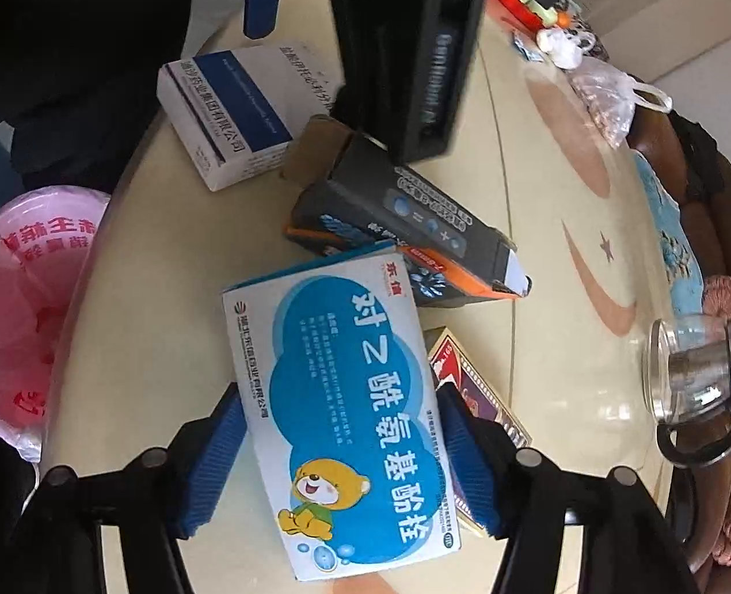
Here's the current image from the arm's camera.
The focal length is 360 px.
Input: distance camera the blue cartoon box located at [346, 417]
Output: About 10.0 cm.
Input: From the camera's viewpoint, is pixel [494, 132] closer in than pixel [459, 422]? Write 1 for yes and 0 for no.
Output: 0
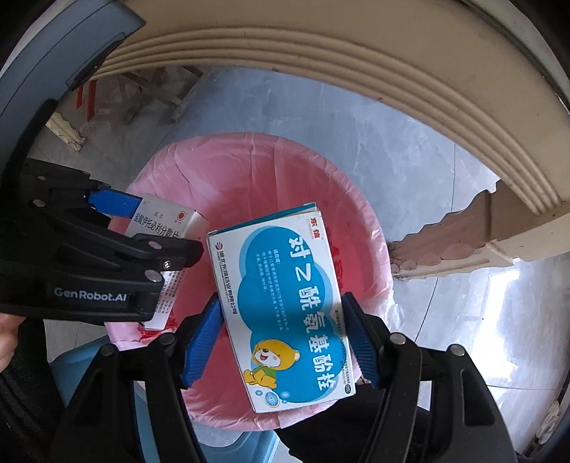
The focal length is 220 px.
Input: distance camera the blue-white medicine box located at [281, 306]
Output: About 10.2 cm.
Input: From the camera's viewpoint, is pixel [245, 255] closer in than pixel [227, 124]? Write 1 for yes and 0 for no.
Output: 1
